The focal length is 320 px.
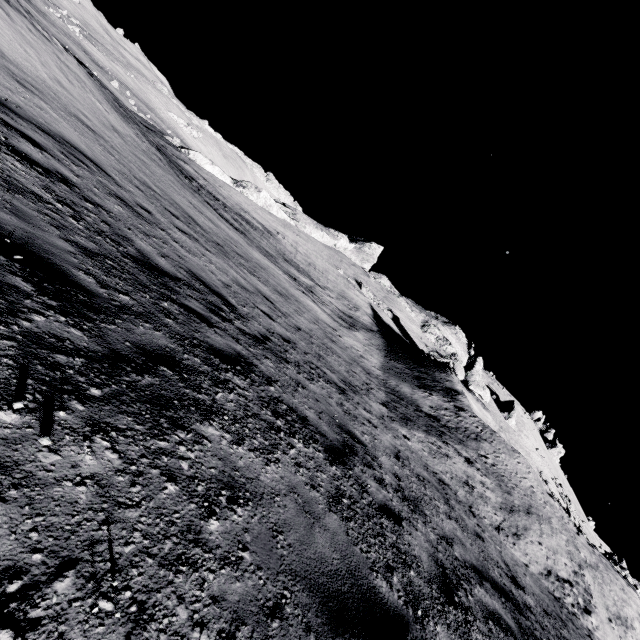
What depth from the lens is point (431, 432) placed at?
13477mm

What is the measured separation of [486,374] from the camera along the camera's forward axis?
5806 centimetres

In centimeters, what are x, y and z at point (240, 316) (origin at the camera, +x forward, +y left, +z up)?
(688, 171, 8)

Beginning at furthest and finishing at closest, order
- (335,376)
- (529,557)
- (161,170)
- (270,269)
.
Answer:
1. (270,269)
2. (161,170)
3. (529,557)
4. (335,376)

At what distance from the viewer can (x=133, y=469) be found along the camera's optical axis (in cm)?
181

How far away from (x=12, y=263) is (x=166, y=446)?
6.33 ft

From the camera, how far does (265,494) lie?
2631mm

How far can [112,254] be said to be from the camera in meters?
4.35

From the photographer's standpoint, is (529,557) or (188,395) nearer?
(188,395)

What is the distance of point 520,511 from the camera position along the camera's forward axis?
13539mm

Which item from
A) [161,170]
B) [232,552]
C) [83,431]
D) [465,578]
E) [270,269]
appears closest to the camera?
[83,431]

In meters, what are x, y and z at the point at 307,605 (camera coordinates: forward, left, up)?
(2.05, 0.08, -1.83)

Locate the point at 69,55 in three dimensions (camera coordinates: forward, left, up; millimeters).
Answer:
(12570, 9840, 10390)

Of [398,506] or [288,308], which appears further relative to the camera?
[288,308]

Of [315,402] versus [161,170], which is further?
[161,170]

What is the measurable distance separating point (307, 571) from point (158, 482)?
4.20ft

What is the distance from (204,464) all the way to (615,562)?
59978 mm

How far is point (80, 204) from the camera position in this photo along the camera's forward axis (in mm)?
4852

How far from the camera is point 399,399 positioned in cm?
1504

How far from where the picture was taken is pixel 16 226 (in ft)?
9.96

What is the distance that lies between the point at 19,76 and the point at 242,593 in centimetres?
1115

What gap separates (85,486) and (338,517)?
8.38 ft

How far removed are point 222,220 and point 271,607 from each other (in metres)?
16.5
